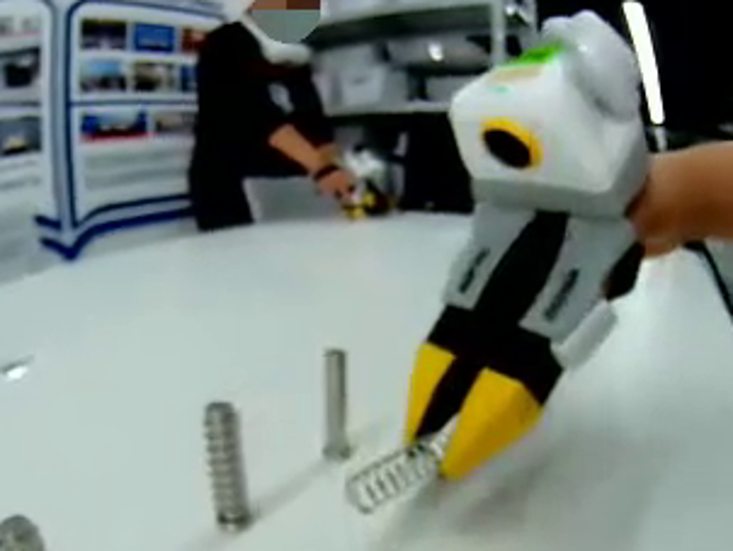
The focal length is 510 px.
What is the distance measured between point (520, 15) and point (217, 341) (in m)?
2.739

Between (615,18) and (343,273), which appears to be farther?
(615,18)

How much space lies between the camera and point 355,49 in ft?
11.259

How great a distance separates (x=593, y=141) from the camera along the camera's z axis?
18.6cm

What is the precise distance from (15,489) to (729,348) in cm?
65.5

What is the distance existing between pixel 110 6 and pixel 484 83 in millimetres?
2494

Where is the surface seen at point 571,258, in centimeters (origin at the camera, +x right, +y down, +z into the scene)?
(8.7, -1.1, 20.9)

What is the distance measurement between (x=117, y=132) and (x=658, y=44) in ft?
16.717

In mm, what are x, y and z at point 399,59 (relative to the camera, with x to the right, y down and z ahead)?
(256, -1677, 3718)

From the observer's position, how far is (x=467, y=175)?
249.4 centimetres

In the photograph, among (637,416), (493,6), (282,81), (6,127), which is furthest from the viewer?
(493,6)

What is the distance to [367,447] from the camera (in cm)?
27.1

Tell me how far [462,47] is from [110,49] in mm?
2785

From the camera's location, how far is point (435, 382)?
0.215 meters

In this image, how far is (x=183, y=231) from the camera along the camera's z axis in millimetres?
2557

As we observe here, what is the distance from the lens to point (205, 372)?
0.378 meters

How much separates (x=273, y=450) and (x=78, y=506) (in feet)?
0.364

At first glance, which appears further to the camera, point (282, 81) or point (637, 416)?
point (282, 81)

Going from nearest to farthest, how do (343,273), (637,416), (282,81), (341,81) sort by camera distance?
(637,416), (343,273), (282,81), (341,81)

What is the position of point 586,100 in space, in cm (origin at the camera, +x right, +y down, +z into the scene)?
(8.6, -7.4, 18.6)

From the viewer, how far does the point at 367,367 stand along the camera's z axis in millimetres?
389

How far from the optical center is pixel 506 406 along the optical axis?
0.623 ft

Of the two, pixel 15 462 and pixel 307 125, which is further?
pixel 307 125
